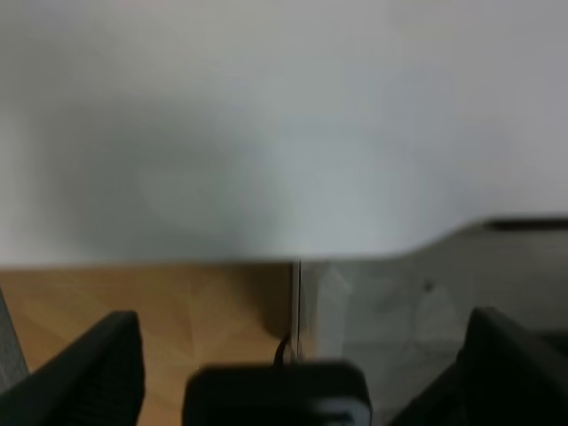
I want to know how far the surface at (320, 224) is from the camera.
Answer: 0.313 m
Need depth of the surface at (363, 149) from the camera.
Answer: 0.288 m
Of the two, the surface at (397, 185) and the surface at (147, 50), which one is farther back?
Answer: The surface at (397, 185)
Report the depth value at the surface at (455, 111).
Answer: 0.276 m
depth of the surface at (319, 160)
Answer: 0.291 m
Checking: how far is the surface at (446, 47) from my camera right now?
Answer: 0.256 m
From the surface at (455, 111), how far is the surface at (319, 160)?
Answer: 0.073 m
